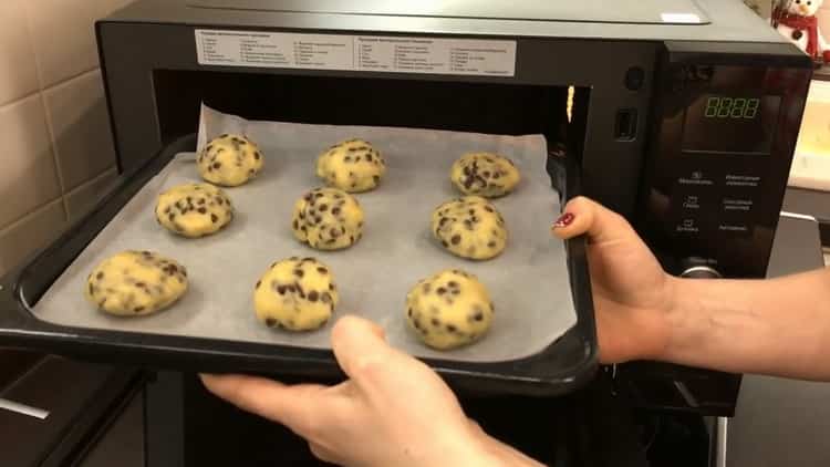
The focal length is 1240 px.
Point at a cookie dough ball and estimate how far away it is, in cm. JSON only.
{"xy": [135, 283], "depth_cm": 71.6}
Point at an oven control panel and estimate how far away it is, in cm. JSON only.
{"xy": [719, 159], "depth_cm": 77.9}
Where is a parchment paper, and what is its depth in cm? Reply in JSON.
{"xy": [353, 267], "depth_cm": 78.6}
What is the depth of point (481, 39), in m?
0.78
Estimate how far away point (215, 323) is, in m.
0.73
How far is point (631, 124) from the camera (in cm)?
79.6
